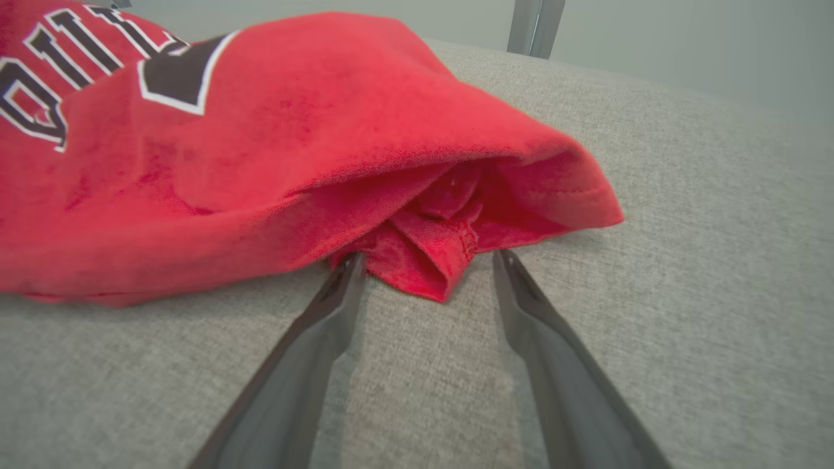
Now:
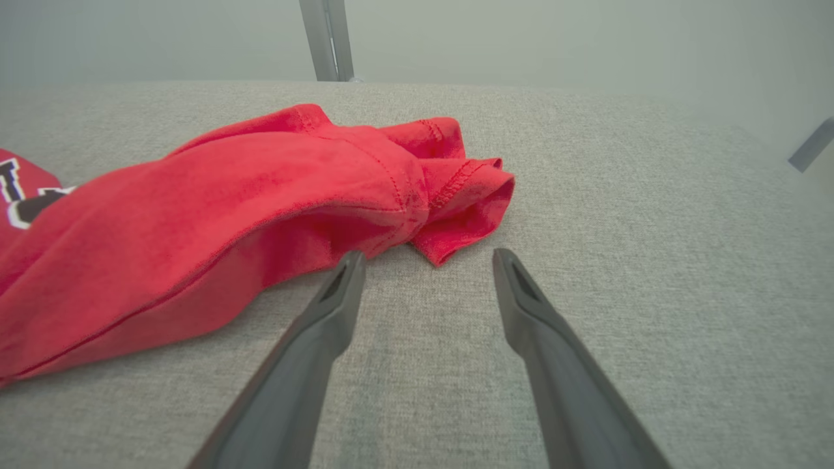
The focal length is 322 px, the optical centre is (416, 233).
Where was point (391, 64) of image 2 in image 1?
[602, 51]
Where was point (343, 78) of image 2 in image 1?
[534, 55]
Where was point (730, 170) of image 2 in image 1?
out of view
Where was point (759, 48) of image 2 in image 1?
out of view
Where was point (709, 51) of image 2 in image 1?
out of view
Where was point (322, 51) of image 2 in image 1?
[525, 23]
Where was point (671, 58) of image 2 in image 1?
out of view
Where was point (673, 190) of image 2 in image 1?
out of view
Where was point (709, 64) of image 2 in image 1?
out of view
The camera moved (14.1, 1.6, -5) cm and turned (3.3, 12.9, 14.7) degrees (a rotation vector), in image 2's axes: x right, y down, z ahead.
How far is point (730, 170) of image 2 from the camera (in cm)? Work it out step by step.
Match in image 1: out of view, so can't triangulate
Depth by eye ≈ 22.3 cm
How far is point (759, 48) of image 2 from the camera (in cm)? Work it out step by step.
Match in image 1: out of view, so can't triangulate
Depth by eye ≈ 49.9 cm
